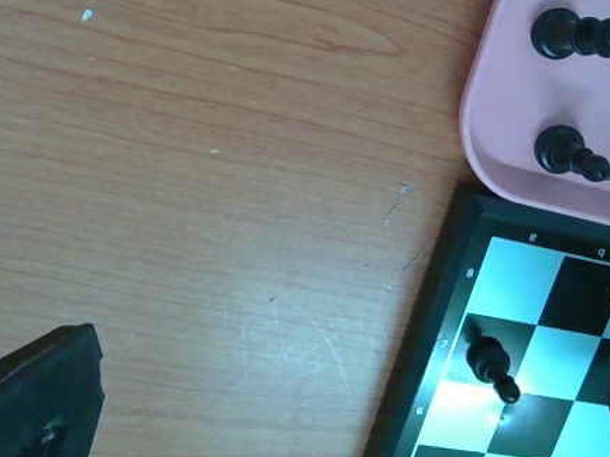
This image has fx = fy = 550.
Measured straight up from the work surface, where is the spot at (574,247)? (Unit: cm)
Measured up from the work surface, the spot at (574,247) is at 1.7 cm.
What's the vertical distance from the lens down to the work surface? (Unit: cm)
The camera is 20.2 cm above the work surface.
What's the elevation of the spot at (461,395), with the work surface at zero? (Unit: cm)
Measured up from the work surface, the spot at (461,395) is at 1.6 cm.
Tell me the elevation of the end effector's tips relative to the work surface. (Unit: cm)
The tool tip's height over the work surface is 12.0 cm.
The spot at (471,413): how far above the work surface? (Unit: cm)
The spot at (471,413) is 1.6 cm above the work surface.
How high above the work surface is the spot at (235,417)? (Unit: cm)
The spot at (235,417) is 0.0 cm above the work surface.
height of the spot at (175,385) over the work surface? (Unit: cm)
Measured up from the work surface, the spot at (175,385) is at 0.0 cm.
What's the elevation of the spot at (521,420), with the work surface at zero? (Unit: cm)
Measured up from the work surface, the spot at (521,420) is at 1.6 cm.
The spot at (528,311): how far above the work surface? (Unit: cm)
Measured up from the work surface, the spot at (528,311) is at 1.6 cm.
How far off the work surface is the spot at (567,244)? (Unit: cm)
Relative to the work surface, the height of the spot at (567,244) is 1.7 cm.
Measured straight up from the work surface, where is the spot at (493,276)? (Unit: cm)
Measured up from the work surface, the spot at (493,276) is at 1.6 cm.
